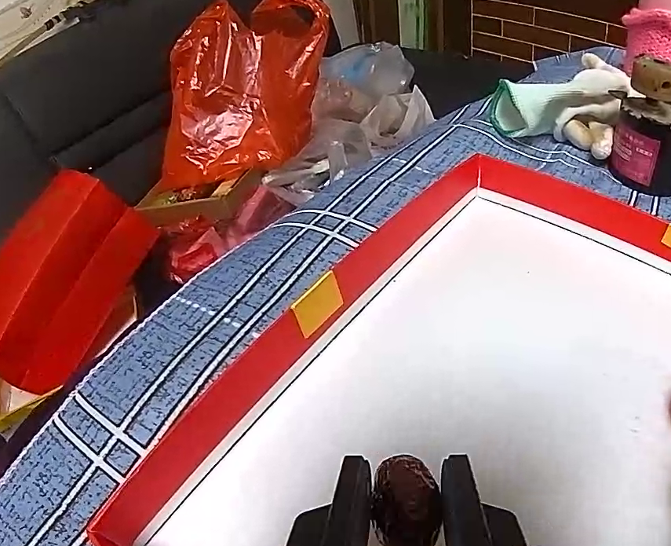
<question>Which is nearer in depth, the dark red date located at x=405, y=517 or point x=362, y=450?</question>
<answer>dark red date located at x=405, y=517</answer>
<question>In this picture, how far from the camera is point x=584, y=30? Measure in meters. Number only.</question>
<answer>0.941</answer>
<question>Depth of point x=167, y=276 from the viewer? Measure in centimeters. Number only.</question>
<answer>75.2</answer>
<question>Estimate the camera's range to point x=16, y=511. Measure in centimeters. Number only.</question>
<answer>15.1</answer>
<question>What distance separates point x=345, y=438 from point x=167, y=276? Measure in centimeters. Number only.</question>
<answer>64.8</answer>
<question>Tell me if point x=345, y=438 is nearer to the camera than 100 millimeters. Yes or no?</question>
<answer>No.</answer>
